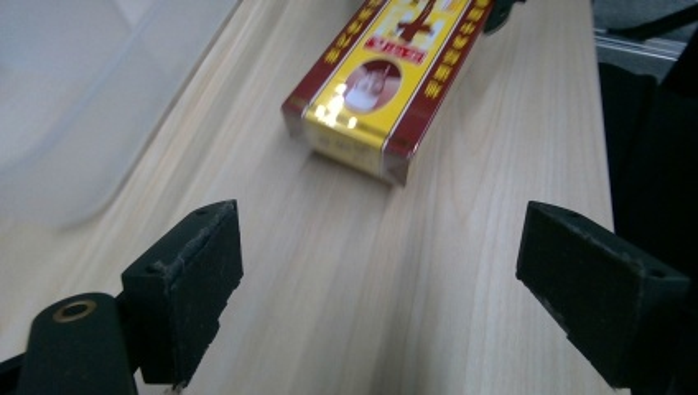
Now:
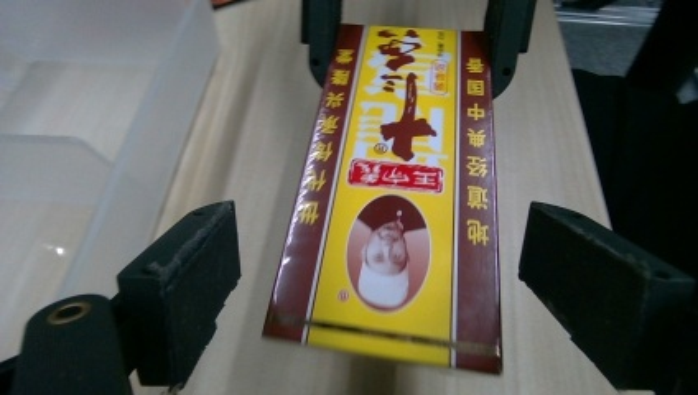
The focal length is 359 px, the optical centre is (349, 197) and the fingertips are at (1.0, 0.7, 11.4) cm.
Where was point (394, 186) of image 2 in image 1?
[391, 55]
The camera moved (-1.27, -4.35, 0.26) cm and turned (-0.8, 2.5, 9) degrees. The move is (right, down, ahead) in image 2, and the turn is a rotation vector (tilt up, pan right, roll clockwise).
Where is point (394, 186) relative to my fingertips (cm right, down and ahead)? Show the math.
Match in image 1: (391, 55)
Lens distortion: small
Without the rotation = (391, 55) rotated by (0.8, -2.5, -9) degrees = (352, 46)
Disparity in y = 46 − 186 = -140 px
Pixels from centre = 46 − 197 = -151 px
Depth = (focal length × move down − pixels from centre × move ahead) / disparity = (359 × (-4.35) − (-151) × 0.26) / (-140) = (-1561.65 − (-39.26)) / (-140) = -1522.39 / (-140) = 10.9 cm
Right of the camera = (x − centre x) × depth / focal length = (394 − 349) × 10.9 / 359 = 1.4 cm
Down from the camera = (y − centre y) × depth / focal length = (186 − 197) × 10.9 / 359 = -0.3 cm
Offset = (right, down, depth) − fingertips = (1.4, -0.3, 10.9) − (1.0, 0.7, 11.4) = (0.4, -1.0, -0.5) cm
Is that point where the fingertips would close? maybe
